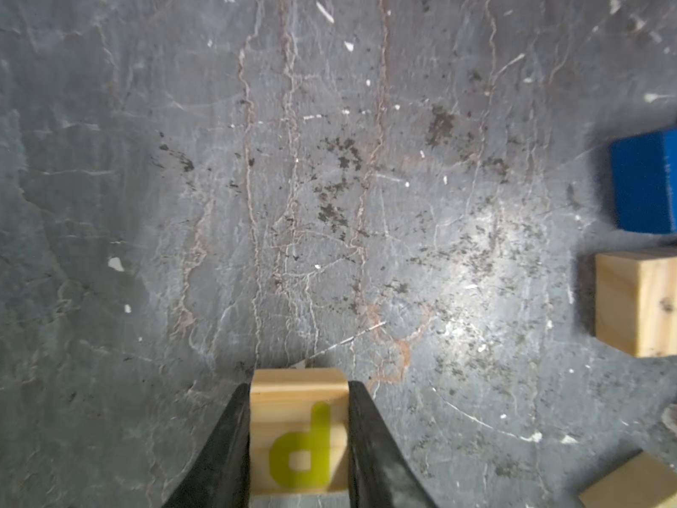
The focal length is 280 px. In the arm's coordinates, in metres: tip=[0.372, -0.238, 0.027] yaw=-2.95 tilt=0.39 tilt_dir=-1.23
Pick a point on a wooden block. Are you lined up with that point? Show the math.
Wooden block: at (298, 440)
Where the gripper would land: (301, 403)
Offset right in the picture: about 0.000 m
Offset up in the picture: about -0.001 m
Picture right, in the arm's axes = (cos(yaw), sin(yaw)) = (cos(-2.95), sin(-2.95)) = (-0.982, -0.190)
Picture up, in the arm's axes = (-sin(yaw), cos(yaw)) = (0.190, -0.982)
Move = offset right * picture right + offset up * picture up = 0.000 * (-0.982, -0.190) + (-0.001) * (0.190, -0.982) = (0.000, 0.001) m
Goal = tip + move = (0.372, -0.238) + (0.000, 0.001) = (0.372, -0.237) m
Distance to move = sqrt(0.000^2 + 0.001^2) = 0.001 m
Lined up (within 0.02 m)? 0.001 < 0.02, so yes
